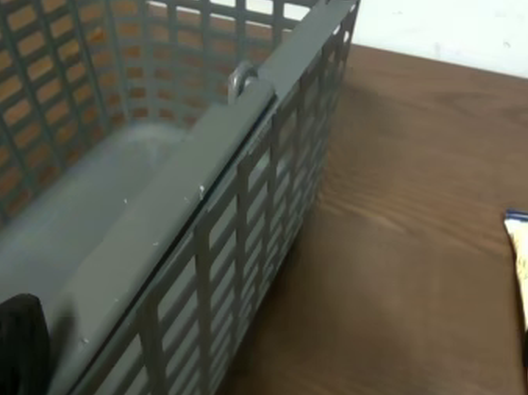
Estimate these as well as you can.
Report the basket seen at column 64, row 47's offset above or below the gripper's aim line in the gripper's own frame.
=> down by 0.050 metres
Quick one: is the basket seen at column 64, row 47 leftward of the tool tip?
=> yep
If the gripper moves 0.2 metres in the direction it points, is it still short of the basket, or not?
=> yep
